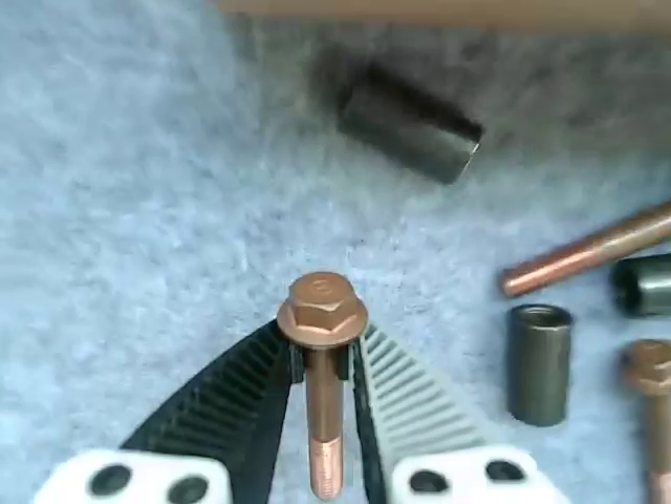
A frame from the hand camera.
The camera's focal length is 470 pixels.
line length the sleeve at pixel [409, 123] to the copper bolt at pixel [323, 390] (centimetres) = 7
camera range to point [192, 257] (centimetres) = 14
camera depth of point [314, 86] (centimetres) = 13
point [605, 357] distance from point [192, 257] (centimetres) = 13
the copper bolt at pixel [323, 390] depth from viewpoint (centimetres) = 12
depth at the sleeve at pixel [409, 123] (centimetres) = 12
point [482, 50]–point [300, 143] distance (centimetres) = 5
closest to lens, point [482, 50] or point [605, 357] = point [482, 50]
